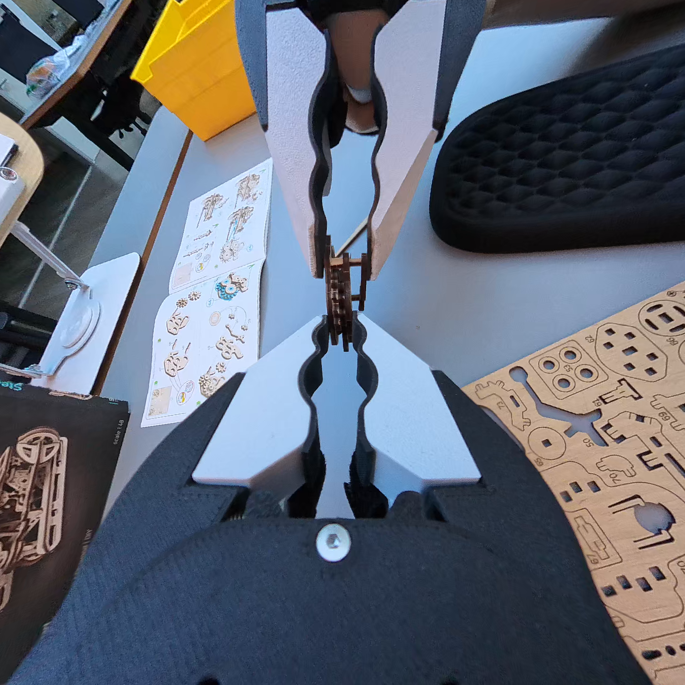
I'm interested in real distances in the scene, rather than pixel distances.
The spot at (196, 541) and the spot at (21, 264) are five hundred centimetres apart.
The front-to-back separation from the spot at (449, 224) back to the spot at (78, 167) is three hundred fifty centimetres.
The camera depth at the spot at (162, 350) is thirty centimetres.
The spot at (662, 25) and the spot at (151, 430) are fifty centimetres apart.
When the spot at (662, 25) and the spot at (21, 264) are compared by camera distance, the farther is the spot at (21, 264).
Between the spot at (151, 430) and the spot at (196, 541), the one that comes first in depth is the spot at (196, 541).
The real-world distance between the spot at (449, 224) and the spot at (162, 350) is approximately thirty centimetres.
